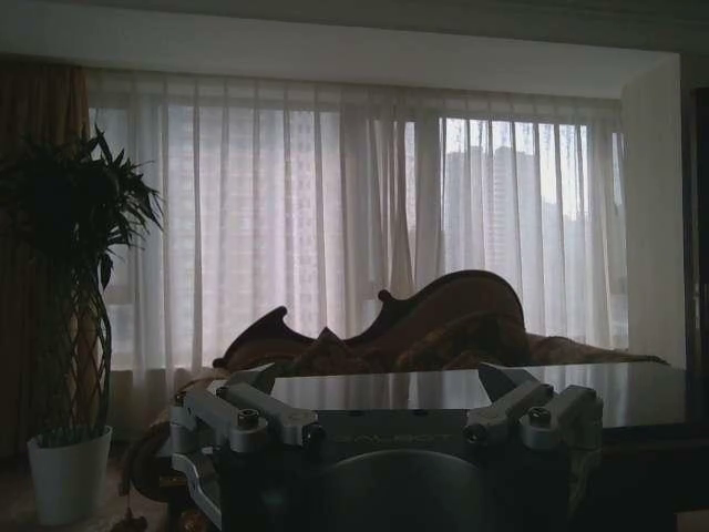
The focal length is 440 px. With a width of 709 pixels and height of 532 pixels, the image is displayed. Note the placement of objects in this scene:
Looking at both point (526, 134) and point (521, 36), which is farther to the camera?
point (526, 134)

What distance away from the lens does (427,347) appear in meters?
2.119

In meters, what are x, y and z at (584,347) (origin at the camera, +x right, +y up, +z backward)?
(1.013, -0.348, -1.921)

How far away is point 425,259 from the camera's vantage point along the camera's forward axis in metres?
3.035

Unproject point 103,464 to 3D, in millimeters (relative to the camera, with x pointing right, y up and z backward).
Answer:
(-1159, -900, -1978)

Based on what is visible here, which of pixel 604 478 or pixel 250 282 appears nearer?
pixel 604 478

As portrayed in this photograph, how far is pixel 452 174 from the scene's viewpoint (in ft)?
10.135

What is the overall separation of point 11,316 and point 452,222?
276.9cm

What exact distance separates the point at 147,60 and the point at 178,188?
29.34 inches

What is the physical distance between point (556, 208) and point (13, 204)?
323.8 centimetres

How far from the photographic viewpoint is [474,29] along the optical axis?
7.002 feet

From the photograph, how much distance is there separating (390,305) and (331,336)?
17.63 inches

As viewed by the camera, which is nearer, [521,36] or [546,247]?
[521,36]

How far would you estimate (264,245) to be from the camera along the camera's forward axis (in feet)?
9.342

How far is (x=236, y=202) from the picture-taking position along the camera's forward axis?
2821 millimetres

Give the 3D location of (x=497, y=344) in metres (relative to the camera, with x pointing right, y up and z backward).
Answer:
(0.691, -0.365, -2.118)

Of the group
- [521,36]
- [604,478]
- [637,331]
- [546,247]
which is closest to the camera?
[604,478]

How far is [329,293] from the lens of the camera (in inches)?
114.54

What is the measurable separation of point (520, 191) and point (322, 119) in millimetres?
1500

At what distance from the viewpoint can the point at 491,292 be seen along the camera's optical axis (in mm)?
2392

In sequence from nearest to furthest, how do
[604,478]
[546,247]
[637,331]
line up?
1. [604,478]
2. [637,331]
3. [546,247]

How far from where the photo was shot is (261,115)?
285.2cm

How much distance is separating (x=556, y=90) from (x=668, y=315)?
160.0 cm
